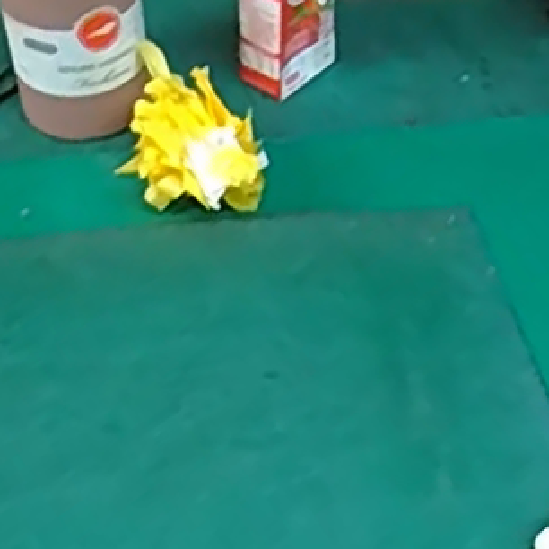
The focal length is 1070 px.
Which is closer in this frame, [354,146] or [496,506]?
[496,506]

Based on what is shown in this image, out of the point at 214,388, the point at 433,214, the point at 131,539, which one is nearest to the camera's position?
the point at 131,539

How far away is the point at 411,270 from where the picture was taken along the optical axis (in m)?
0.651

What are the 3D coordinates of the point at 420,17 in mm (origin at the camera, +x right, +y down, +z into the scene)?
(117, -206, 836)

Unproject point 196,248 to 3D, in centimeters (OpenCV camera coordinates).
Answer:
(-4.8, -1.6, 66.6)

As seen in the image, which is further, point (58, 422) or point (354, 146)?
point (354, 146)

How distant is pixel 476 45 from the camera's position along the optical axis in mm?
809

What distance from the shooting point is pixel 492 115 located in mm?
756

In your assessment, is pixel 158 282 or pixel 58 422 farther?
pixel 158 282

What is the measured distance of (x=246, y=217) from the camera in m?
0.677

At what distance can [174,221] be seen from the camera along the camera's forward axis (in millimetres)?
678

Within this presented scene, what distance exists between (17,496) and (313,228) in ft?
0.781

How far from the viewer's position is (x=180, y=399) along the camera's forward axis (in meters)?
0.593

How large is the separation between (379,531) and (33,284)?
0.256 metres

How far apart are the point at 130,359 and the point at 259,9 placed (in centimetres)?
26.1

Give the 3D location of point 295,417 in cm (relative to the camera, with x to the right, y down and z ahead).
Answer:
(1.1, 7.7, 58.6)

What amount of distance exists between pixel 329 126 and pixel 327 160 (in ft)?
0.143

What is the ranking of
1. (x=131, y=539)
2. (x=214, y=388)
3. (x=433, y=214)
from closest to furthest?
(x=131, y=539) → (x=214, y=388) → (x=433, y=214)

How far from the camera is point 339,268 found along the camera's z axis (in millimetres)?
650

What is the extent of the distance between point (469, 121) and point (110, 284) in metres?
0.284

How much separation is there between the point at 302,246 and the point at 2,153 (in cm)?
22.0

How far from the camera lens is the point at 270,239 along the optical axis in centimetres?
66.9

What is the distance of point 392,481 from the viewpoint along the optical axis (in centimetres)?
55.6
